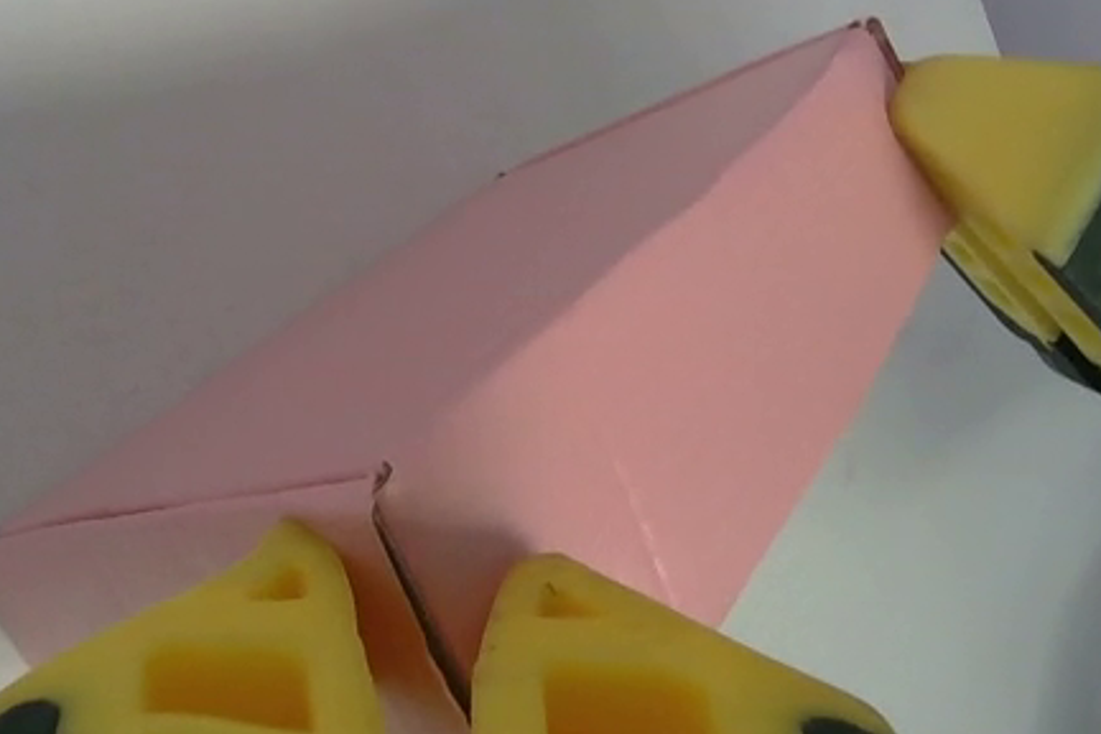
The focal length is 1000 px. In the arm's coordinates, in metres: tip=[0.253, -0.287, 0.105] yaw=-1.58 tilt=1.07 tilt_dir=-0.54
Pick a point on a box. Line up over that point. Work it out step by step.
Box: pixel (674, 312)
Spot straight below the gripper: (84, 623)
Error right in the picture ~ 0.027 m
Error up in the picture ~ 0.033 m
Picture right, in the arm's axes = (cos(yaw), sin(yaw)) = (cos(-1.58), sin(-1.58)) = (-0.009, -1.000)
Picture up, in the arm's axes = (-sin(yaw), cos(yaw)) = (1.000, -0.009)
Move = error right * picture right + error up * picture up = 0.027 * (-0.009, -1.000) + 0.033 * (1.000, -0.009) = (0.033, -0.027) m
Goal = tip + move = (0.253, -0.287) + (0.033, -0.027) = (0.286, -0.314) m
Distance to move = sqrt(0.033**2 + (-0.027)**2) = 0.043 m
Lined up to begin with (within 0.02 m)? 0.043 >= 0.02, so no
